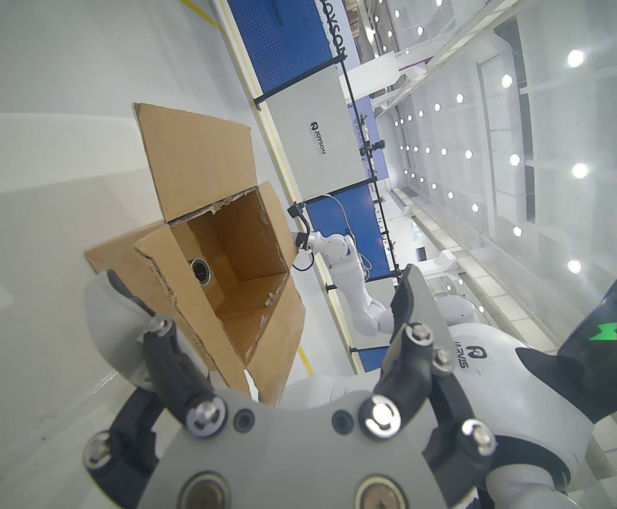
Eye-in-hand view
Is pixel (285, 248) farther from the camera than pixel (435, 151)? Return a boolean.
False

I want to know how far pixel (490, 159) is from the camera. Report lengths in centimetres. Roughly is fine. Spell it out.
Four hundred eighty-nine centimetres.

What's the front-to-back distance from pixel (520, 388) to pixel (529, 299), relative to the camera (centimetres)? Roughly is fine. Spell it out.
Four hundred thirty-three centimetres.

